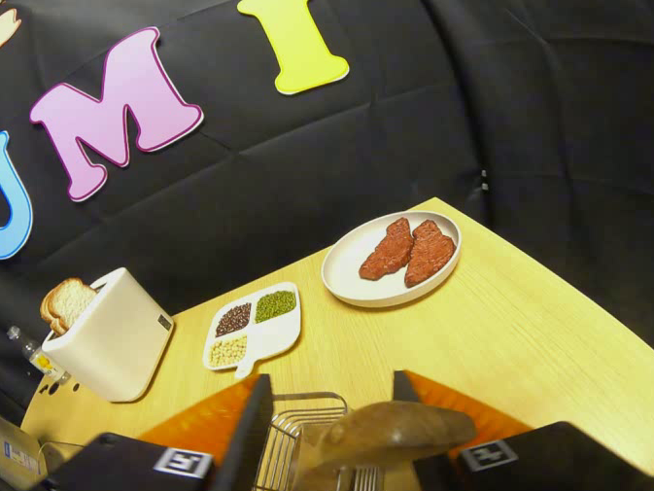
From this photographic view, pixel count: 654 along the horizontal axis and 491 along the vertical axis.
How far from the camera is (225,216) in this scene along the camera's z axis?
616mm

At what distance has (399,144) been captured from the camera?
2.164ft

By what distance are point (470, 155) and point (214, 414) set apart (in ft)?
2.70

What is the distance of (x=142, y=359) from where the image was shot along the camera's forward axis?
0.40 meters

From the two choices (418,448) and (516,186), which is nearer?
(418,448)

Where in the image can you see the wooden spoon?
[388, 438]

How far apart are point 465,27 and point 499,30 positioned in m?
0.09

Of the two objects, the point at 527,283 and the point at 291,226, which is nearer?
the point at 527,283

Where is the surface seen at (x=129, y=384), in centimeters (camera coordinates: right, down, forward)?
(-29.4, 23.7, 35.2)

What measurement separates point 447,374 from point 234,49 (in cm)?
69.7

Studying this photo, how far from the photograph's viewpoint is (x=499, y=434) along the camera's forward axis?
68 millimetres

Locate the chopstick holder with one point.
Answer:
[278, 465]

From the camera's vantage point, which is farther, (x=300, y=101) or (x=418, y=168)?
(x=418, y=168)

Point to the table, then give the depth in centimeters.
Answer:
[529, 341], 22.8 centimeters

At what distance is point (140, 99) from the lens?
1.557 feet

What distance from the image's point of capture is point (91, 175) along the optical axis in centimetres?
49.7

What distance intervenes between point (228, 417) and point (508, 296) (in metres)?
0.30

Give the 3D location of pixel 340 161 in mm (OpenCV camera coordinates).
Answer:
(29, -201, 640)

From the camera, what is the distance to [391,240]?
452mm

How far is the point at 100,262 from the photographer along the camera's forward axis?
566 millimetres
